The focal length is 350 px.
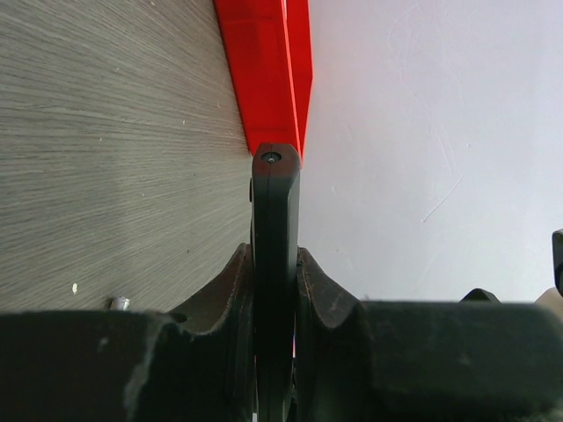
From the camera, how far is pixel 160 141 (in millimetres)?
264

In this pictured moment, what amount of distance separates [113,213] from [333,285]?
0.163 m

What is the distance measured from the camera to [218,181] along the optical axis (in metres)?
0.389

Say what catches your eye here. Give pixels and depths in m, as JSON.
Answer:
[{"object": "remote", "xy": [275, 202], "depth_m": 0.092}]

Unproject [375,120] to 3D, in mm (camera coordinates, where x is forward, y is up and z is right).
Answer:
(681, 182, 183)

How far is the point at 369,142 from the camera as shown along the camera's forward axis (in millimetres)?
689

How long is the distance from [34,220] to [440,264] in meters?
0.710

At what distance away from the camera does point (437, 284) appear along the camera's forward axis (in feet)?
2.341

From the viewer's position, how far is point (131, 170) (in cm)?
22.7

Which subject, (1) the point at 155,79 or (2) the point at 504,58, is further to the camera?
(2) the point at 504,58

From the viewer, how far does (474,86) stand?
639mm

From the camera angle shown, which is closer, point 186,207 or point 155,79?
point 155,79

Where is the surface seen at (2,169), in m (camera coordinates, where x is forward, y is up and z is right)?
(0.139, 0.018, -0.114)

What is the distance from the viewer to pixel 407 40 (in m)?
0.646

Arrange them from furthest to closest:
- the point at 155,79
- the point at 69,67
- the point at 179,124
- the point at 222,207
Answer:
the point at 222,207 → the point at 179,124 → the point at 155,79 → the point at 69,67

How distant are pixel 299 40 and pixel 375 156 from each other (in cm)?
26.2

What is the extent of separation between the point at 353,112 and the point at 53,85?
0.595 metres

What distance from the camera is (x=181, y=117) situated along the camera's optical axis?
0.297 meters
